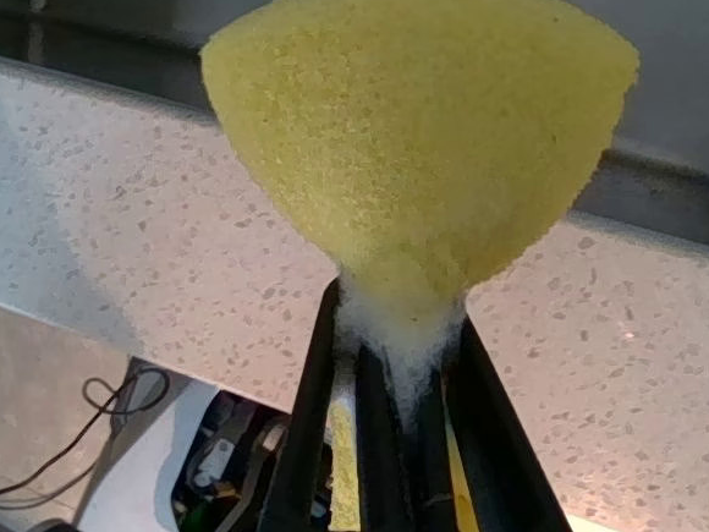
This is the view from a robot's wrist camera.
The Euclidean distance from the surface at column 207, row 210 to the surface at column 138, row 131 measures 41 mm.
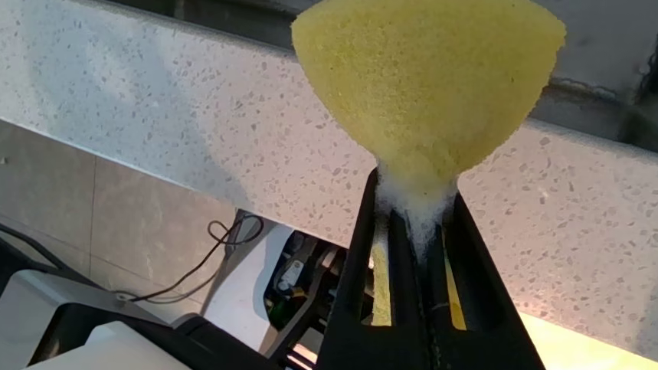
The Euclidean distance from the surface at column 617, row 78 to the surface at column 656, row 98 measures 43 mm.
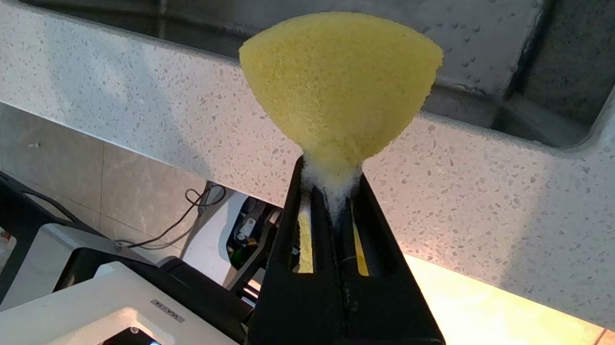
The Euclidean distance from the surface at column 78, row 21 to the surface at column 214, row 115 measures 158 mm.
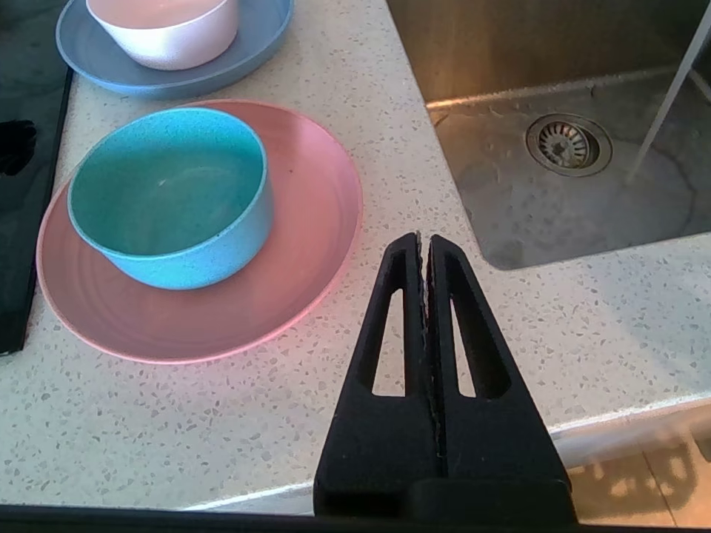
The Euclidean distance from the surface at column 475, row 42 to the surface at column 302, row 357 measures 527 mm.
